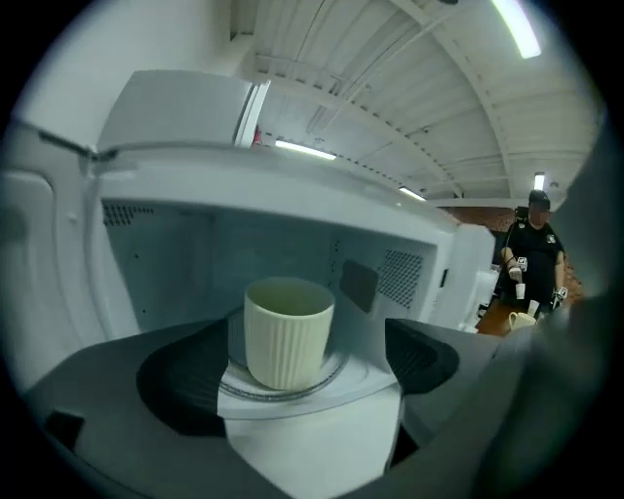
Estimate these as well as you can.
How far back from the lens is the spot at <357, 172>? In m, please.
Approx. 4.265m.

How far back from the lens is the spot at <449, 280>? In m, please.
Approx. 0.134m.

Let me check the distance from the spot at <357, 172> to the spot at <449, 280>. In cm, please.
Approx. 493.3cm.

